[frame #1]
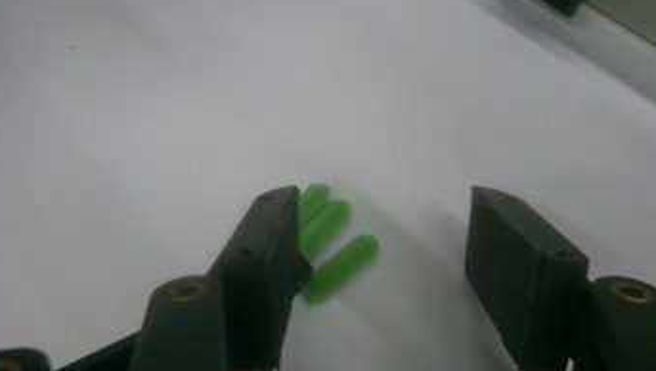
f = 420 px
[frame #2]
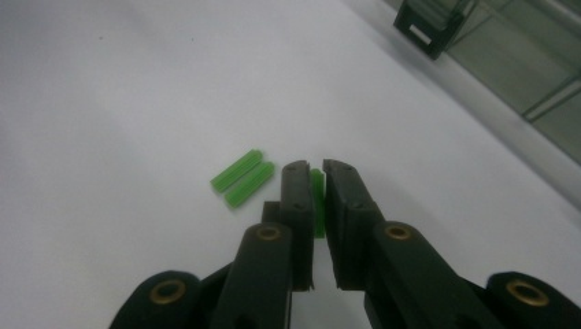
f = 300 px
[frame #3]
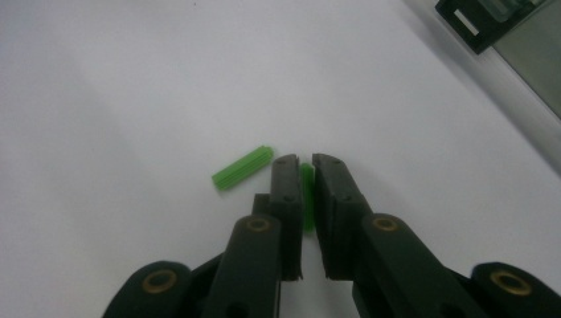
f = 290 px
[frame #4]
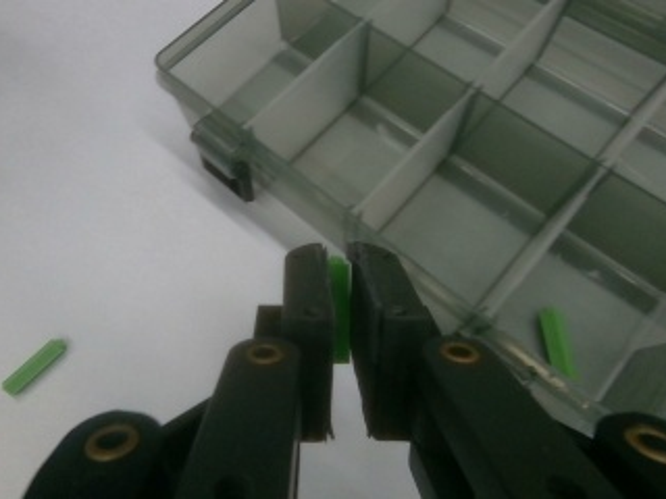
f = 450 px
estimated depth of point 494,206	18.5 cm
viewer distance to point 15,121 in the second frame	14.9 cm
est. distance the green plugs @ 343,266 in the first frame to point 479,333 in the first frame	4.0 cm
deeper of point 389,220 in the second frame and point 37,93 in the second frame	point 37,93 in the second frame
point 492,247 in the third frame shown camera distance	10.7 cm
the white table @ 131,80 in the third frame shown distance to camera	12.2 cm
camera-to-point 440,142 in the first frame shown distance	12.4 cm
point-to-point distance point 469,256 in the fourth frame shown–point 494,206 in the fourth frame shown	2.4 cm
